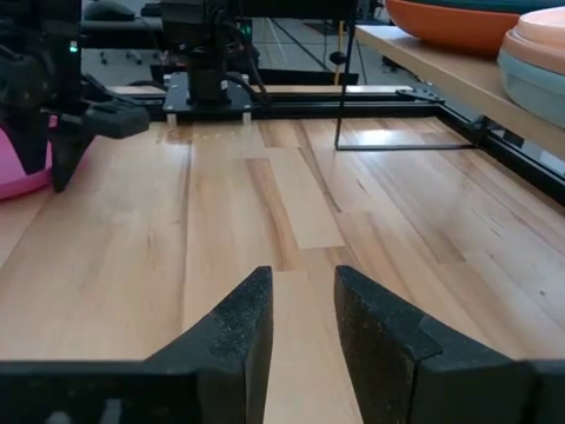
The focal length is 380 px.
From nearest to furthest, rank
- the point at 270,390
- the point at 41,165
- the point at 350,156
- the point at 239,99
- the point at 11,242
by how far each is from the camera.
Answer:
the point at 270,390
the point at 11,242
the point at 41,165
the point at 350,156
the point at 239,99

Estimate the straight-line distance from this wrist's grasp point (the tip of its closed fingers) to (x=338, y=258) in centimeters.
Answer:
20.8

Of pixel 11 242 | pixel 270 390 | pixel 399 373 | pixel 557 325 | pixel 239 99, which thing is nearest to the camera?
pixel 399 373

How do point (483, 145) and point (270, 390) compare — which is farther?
point (483, 145)

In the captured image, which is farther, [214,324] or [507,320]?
[507,320]

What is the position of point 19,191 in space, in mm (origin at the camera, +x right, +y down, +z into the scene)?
(-251, -20, 354)

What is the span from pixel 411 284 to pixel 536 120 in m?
0.151

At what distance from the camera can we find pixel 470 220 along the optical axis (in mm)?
368

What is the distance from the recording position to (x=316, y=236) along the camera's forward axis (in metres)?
0.338

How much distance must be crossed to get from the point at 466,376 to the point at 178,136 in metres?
0.498

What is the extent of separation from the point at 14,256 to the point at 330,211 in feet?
0.894

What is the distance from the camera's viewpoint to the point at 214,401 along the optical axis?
1.59 inches

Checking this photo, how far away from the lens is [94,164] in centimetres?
43.0

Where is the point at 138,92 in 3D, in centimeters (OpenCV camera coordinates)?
(-22.9, -19.0, 59.8)

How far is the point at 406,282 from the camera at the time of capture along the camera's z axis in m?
0.295

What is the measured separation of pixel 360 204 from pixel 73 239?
0.265m

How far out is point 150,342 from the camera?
0.237 m

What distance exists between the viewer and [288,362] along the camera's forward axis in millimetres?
231

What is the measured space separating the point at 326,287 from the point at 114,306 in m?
0.151

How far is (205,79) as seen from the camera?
0.531 meters

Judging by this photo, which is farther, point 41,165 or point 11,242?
point 41,165

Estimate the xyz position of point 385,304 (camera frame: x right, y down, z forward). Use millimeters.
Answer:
(22, 19, 80)

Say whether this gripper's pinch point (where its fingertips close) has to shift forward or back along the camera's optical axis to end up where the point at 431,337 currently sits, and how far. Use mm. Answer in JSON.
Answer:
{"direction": "back", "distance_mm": 44}

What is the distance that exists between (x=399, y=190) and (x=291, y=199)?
0.119 m

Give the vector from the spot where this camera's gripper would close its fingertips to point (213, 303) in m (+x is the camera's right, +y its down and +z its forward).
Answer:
(-0.056, 0.045, 0.157)

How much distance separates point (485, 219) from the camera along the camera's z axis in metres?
0.371

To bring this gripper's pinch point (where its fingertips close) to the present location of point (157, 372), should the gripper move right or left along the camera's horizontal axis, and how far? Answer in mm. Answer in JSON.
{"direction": "left", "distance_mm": 19}
